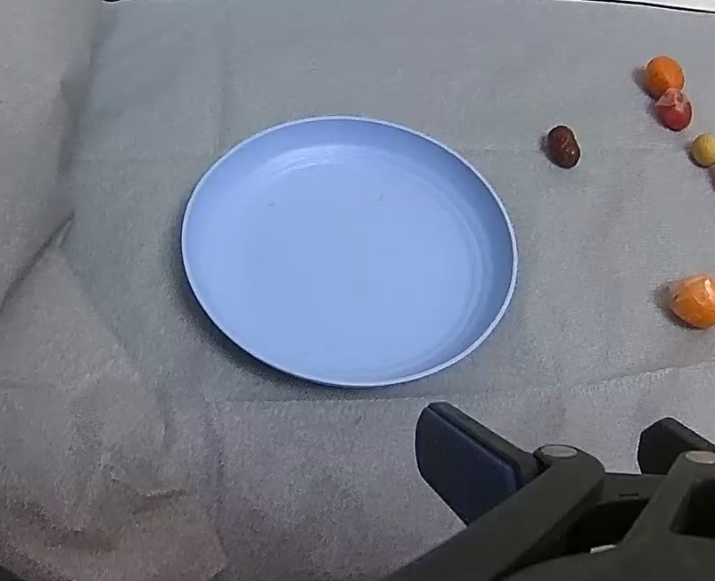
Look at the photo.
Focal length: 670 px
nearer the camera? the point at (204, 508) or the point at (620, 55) the point at (204, 508)
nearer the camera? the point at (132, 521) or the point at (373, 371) the point at (132, 521)
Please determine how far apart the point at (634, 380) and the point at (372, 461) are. 6.6 inches
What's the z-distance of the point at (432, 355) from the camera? 14.4 inches
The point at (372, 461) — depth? 13.2 inches
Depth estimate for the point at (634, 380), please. 14.8 inches
